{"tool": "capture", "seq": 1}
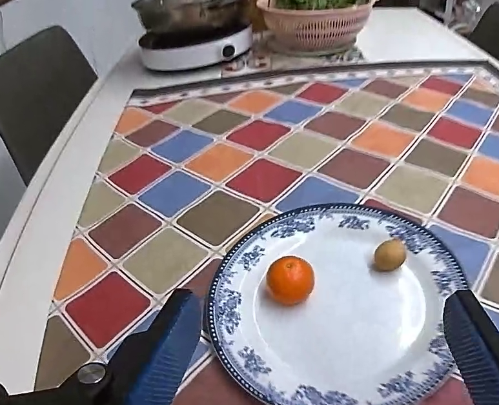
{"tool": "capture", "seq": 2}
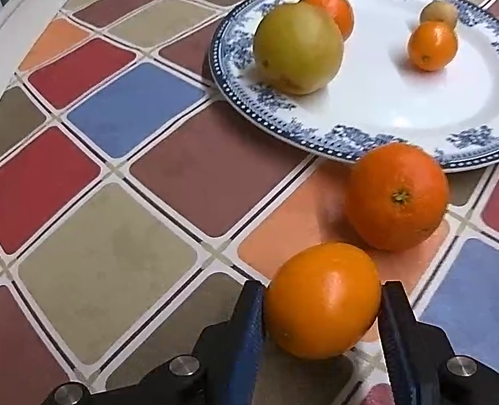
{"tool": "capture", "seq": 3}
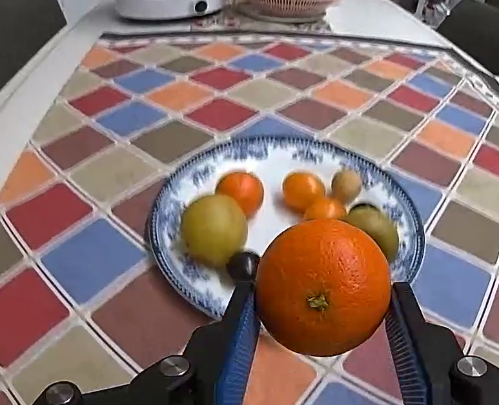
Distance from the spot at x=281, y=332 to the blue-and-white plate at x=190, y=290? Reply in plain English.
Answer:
It comes to 6.3 inches.
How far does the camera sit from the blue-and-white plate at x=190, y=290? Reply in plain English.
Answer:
The camera is 10.1 inches from the blue-and-white plate at x=190, y=290.
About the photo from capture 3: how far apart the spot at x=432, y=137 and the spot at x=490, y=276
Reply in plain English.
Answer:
Best guess: 8.6 inches.
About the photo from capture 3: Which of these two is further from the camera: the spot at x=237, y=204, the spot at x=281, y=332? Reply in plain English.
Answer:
I think the spot at x=237, y=204.
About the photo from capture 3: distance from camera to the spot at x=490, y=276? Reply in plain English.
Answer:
I'd estimate 10.9 inches.
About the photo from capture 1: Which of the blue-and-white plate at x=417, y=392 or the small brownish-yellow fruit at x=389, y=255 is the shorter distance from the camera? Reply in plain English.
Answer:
the blue-and-white plate
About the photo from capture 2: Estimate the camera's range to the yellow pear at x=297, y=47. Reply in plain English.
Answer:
Estimated at 7.1 inches.
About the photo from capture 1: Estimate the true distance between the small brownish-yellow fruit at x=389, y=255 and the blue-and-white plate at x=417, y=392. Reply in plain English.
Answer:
My estimate is 4.9 inches.
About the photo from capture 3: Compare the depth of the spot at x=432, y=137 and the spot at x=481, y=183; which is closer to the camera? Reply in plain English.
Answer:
The spot at x=481, y=183 is closer.
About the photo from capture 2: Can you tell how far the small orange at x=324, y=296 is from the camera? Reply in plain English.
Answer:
Around 3.9 inches.
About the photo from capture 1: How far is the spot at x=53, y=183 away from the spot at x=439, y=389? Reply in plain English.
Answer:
Straight line: 20.9 inches.
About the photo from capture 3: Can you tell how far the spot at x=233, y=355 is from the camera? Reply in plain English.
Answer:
The camera is 3.4 inches from the spot at x=233, y=355.
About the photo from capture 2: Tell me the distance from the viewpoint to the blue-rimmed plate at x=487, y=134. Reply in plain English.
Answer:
Depth: 6.8 inches.
